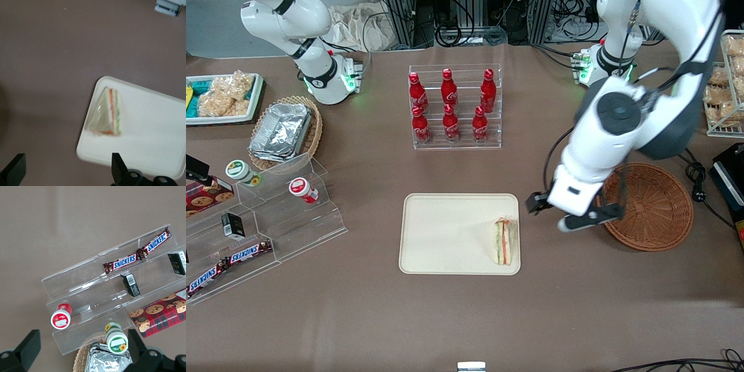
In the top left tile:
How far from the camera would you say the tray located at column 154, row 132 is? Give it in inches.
Looks like 19.4 in.
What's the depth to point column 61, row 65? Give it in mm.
442 mm or so.
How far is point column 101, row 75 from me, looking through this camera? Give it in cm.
It's 46.1 cm away.
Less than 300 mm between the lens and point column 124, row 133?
no
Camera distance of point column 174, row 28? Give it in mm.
Looks like 491 mm.
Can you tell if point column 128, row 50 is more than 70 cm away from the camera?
no
